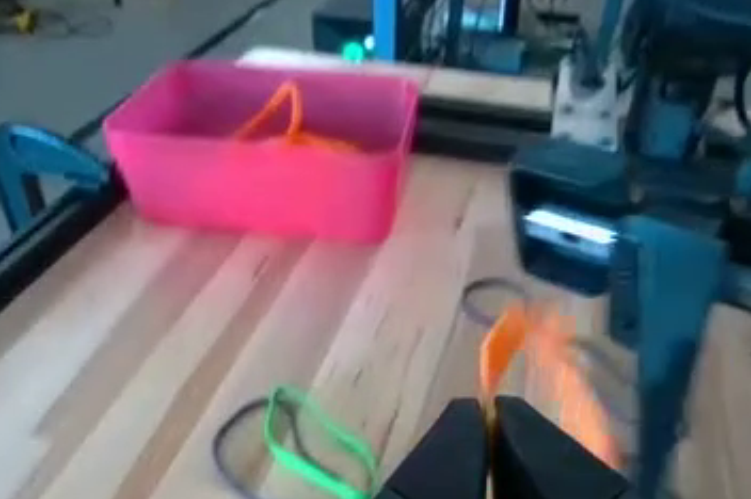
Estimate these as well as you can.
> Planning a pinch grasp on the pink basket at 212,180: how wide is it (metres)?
Approximately 0.181m.
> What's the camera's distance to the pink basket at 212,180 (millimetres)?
It's roughly 427mm from the lens.
